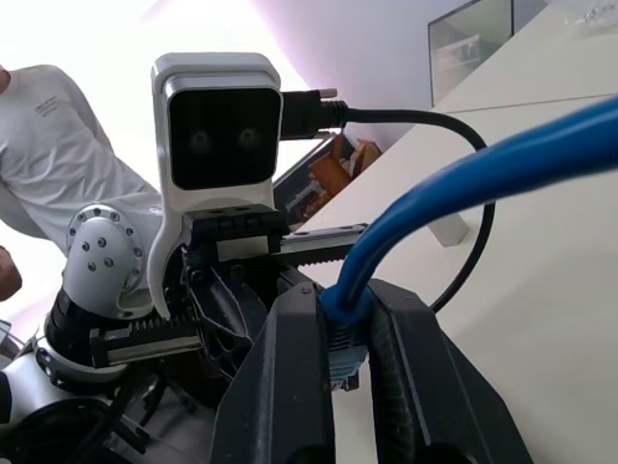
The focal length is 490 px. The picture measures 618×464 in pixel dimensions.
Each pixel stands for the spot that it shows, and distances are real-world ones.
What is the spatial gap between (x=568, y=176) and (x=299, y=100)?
141 millimetres

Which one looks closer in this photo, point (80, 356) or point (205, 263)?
point (205, 263)

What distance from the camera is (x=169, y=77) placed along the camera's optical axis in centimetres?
15.6

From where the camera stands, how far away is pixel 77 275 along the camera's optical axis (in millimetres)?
257

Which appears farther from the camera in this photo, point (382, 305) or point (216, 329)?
point (216, 329)

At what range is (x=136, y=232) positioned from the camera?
0.253m

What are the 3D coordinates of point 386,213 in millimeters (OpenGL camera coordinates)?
(10, 3, -68)

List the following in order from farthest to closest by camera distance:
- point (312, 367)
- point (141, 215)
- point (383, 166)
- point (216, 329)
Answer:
point (383, 166) > point (141, 215) > point (216, 329) > point (312, 367)

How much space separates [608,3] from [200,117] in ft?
1.708

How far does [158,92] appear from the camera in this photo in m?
0.157

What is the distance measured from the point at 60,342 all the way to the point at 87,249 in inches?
3.04

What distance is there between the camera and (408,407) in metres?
0.062

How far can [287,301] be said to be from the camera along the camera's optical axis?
8.4 centimetres

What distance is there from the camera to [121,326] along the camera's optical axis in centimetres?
27.7

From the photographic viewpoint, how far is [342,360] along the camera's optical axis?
0.096 m

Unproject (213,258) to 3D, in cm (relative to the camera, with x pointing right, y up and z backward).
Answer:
(-3.3, -0.9, -16.8)

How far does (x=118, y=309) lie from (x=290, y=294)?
208 millimetres

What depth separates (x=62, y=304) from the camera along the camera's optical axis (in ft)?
0.917

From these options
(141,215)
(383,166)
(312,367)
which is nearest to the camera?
(312,367)

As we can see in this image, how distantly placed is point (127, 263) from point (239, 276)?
4.64 inches

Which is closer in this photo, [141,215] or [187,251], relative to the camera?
[187,251]

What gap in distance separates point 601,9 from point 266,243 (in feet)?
1.690

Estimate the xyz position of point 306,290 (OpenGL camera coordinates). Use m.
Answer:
(-0.001, -0.011, -0.088)
